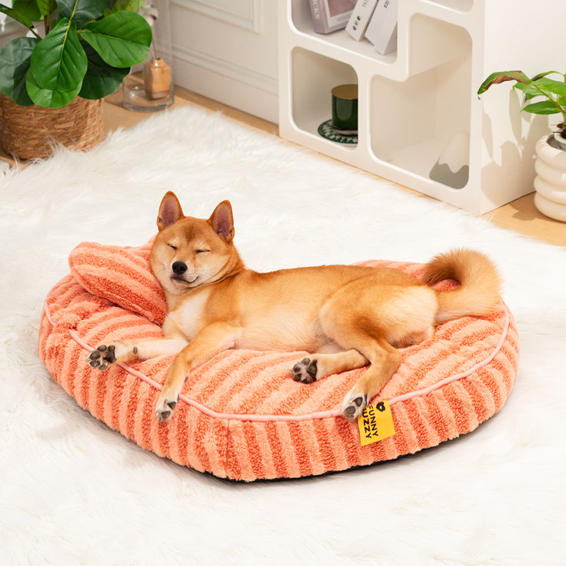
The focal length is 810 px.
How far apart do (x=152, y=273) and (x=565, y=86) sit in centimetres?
143

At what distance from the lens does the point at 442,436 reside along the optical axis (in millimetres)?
1697

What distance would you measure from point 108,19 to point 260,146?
77 centimetres

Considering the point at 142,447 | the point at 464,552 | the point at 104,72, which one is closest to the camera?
the point at 464,552

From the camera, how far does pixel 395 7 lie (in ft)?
9.52

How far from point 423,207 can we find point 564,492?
1409 millimetres

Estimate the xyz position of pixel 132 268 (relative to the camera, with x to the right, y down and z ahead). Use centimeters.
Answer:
(-37, -4, 199)

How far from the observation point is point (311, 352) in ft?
6.13

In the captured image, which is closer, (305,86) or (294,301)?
(294,301)

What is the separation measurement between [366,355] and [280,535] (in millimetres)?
410

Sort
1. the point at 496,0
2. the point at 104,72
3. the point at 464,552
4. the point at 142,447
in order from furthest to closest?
the point at 104,72
the point at 496,0
the point at 142,447
the point at 464,552

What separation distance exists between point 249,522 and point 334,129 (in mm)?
2078

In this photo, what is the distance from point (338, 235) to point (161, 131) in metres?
1.11

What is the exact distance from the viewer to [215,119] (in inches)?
139

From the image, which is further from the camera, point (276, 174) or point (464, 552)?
point (276, 174)

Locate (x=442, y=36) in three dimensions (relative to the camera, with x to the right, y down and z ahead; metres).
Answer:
(0.57, -0.88, 2.88)

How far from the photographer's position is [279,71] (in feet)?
10.8

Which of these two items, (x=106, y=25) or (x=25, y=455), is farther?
(x=106, y=25)

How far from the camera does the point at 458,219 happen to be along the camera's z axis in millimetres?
2762

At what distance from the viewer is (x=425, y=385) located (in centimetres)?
168

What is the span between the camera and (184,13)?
377cm

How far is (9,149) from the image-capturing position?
10.8 feet

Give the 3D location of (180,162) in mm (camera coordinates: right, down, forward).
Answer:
(-403, -475, 3203)
